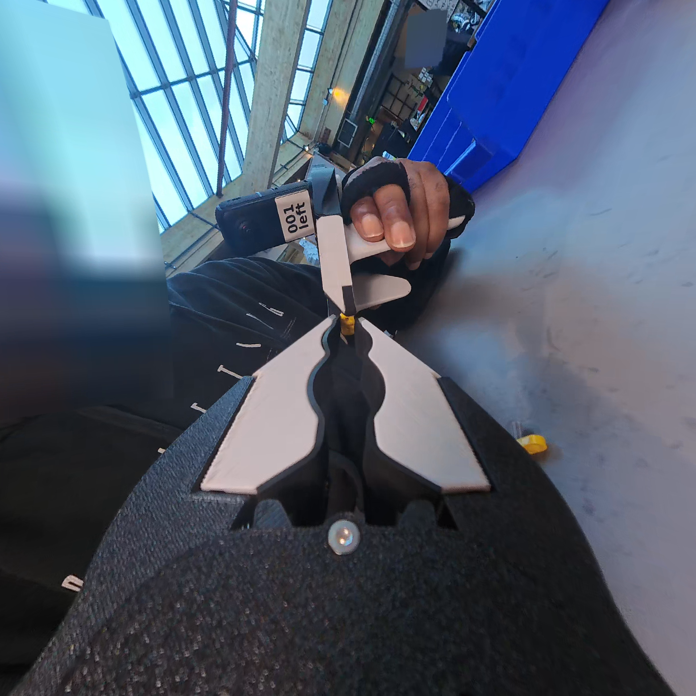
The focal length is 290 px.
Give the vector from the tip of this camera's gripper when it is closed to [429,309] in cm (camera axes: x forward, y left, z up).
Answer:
(19.0, -9.5, 3.1)

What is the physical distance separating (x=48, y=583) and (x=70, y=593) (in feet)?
0.047

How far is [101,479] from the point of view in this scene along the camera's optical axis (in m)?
0.215

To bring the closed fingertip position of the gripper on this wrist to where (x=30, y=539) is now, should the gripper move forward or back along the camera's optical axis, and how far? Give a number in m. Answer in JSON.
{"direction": "forward", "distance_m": 0.037}

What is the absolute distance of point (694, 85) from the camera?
15.4cm

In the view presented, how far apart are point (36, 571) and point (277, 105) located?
5.881 meters

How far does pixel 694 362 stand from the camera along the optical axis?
9.6 centimetres

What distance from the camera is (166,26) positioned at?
3.991m

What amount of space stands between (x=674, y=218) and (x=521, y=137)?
27.0 centimetres

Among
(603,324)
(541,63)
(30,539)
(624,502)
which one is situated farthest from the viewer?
(541,63)

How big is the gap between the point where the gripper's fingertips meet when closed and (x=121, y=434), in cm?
21.3

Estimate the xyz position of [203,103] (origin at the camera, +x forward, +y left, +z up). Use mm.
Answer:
(4835, 2392, 4049)

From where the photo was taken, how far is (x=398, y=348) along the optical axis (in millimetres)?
109

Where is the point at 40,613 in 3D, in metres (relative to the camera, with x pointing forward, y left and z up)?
(0.179, 0.189, -0.163)

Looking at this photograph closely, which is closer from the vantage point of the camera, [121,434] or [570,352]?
[570,352]

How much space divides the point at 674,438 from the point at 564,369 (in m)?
0.051

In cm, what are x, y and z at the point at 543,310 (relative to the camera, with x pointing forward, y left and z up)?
(17.1, -11.4, 2.2)

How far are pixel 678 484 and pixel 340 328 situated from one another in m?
0.128

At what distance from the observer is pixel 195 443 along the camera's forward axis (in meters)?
0.073

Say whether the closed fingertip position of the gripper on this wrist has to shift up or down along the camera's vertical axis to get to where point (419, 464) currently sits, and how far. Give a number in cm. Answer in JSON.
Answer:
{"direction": "down", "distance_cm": 4.2}

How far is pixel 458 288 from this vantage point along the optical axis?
0.299m

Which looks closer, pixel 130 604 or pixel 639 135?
pixel 130 604

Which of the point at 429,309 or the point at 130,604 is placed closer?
the point at 130,604

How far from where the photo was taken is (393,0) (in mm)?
4695

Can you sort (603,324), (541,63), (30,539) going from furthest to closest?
(541,63), (30,539), (603,324)

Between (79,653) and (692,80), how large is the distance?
1.030ft

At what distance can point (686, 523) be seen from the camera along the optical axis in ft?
0.262
